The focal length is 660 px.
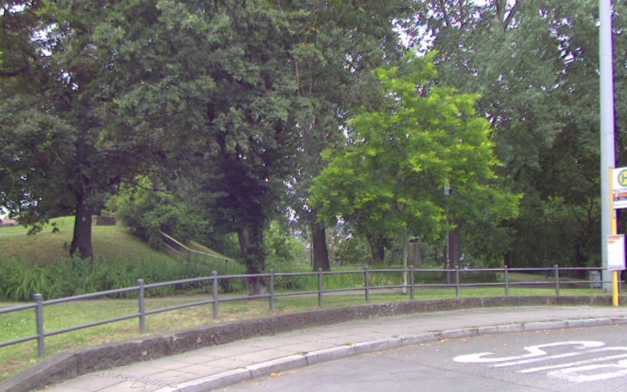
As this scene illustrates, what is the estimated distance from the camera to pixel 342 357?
916 centimetres

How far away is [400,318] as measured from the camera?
42.4 feet

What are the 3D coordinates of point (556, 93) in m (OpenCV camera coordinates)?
(9.59, -3.91, 29.99)

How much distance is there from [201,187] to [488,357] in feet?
20.6

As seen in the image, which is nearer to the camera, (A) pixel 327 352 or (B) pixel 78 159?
(A) pixel 327 352

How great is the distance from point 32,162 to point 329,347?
16.9 m

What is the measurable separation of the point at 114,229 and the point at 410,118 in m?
18.5

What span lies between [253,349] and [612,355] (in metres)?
5.23

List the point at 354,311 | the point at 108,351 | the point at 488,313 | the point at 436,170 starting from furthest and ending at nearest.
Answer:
the point at 436,170 > the point at 488,313 > the point at 354,311 > the point at 108,351

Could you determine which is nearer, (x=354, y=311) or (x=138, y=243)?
(x=354, y=311)

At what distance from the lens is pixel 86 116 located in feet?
65.7

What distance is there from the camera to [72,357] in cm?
662

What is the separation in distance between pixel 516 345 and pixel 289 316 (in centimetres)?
351

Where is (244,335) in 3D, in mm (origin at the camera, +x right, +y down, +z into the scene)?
(-1032, 2010, 9866)

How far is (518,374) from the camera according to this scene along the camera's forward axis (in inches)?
333

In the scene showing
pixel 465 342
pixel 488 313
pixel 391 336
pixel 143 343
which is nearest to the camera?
pixel 143 343

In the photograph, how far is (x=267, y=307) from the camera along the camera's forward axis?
38.6 ft

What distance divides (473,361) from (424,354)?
0.68 meters

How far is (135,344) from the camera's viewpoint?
760cm

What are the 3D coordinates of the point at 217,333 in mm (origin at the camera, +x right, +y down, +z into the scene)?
(-1345, 1867, 9223)

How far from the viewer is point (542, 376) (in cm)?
842

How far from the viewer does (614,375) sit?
867cm

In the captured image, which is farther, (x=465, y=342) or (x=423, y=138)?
(x=423, y=138)
